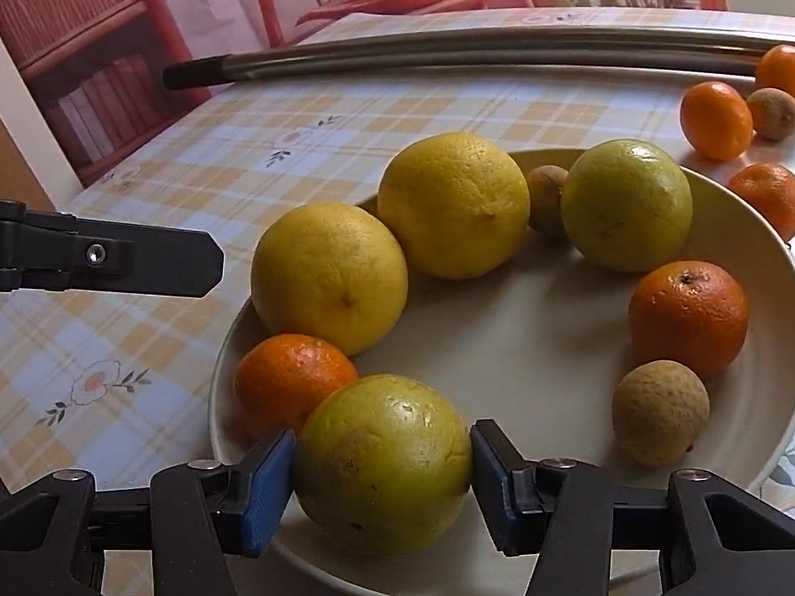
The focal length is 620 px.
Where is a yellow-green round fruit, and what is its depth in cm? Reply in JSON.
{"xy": [380, 462], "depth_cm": 11.6}
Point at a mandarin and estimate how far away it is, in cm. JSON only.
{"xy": [687, 309], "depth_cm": 15.8}
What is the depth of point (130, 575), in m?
0.18
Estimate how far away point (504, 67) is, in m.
0.41
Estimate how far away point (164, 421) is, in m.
0.24
